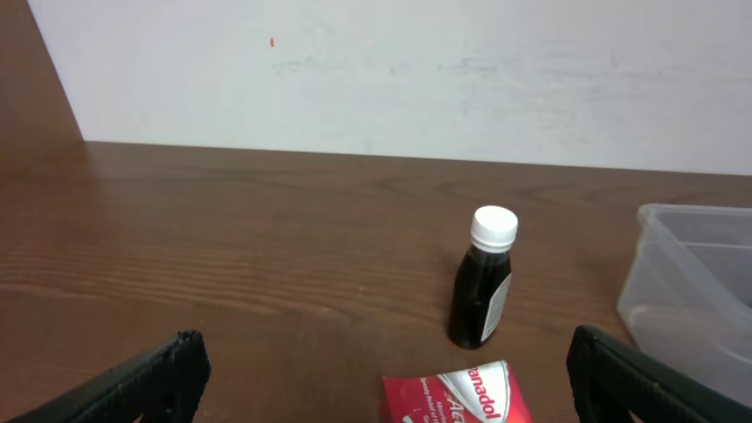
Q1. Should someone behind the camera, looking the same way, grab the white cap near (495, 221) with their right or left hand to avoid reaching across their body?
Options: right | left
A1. right

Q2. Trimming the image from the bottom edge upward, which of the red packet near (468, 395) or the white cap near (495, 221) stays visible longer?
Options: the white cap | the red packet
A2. the white cap

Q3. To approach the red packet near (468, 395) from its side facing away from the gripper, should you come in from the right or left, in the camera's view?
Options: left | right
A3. right

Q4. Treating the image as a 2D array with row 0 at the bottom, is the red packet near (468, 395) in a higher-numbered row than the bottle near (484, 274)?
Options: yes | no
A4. no

